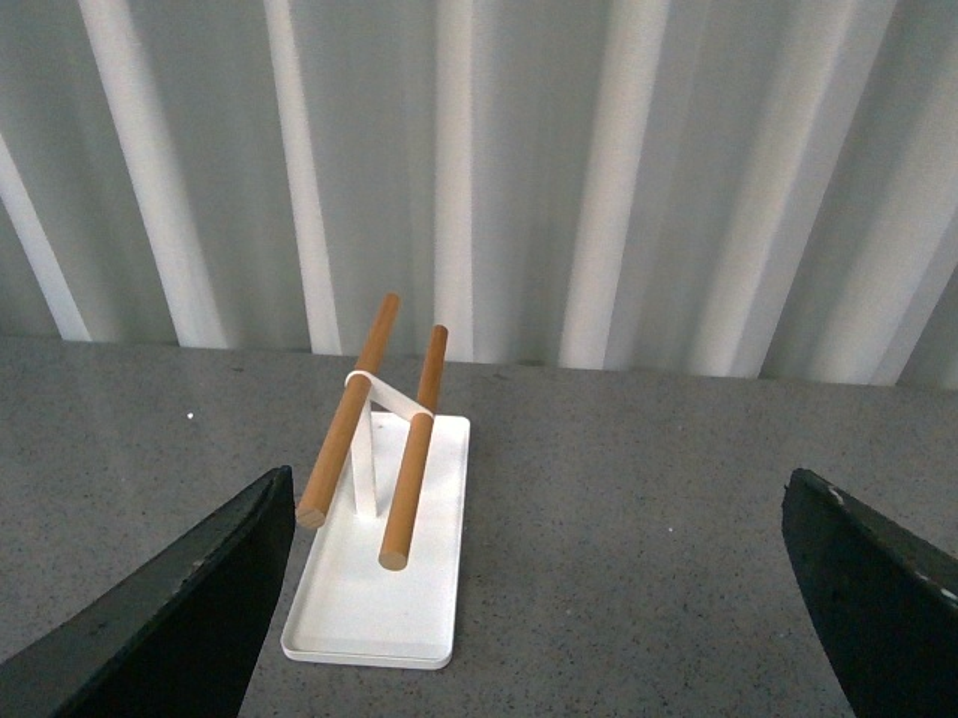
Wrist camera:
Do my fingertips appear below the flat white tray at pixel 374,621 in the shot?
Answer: No.
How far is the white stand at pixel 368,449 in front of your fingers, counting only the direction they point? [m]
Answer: Approximately 0.267 m.
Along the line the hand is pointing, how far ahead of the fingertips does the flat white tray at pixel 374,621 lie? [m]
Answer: Around 0.180 m forward.
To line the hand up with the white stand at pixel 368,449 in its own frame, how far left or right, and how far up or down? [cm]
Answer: In the gripper frame, pointing the fingers straight at the white stand at pixel 368,449 calls for a shift of 8.8 cm to the left and 19.8 cm down.
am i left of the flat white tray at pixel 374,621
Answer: No
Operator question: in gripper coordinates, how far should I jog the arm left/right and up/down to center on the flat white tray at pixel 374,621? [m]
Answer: Go 0.077 m to the left and 0.274 m down.
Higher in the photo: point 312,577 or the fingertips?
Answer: The fingertips are higher in the photo.
